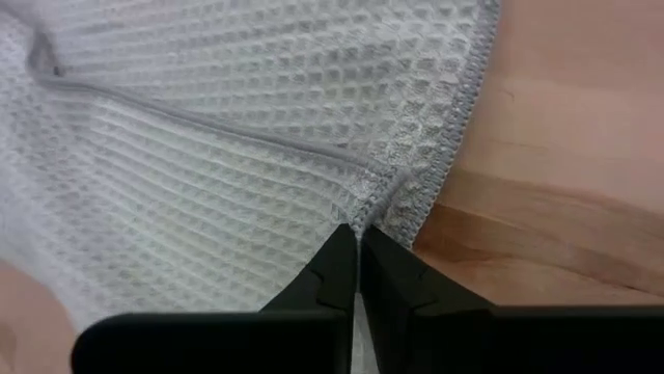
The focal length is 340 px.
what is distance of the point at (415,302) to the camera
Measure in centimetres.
About 6.0cm from the camera.
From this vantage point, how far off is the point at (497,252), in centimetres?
10.7cm or so.
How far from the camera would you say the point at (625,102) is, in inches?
Close to 3.6in.
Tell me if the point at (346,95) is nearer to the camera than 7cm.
no
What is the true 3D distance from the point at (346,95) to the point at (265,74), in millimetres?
Just about 37mm.
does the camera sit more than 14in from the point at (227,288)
no
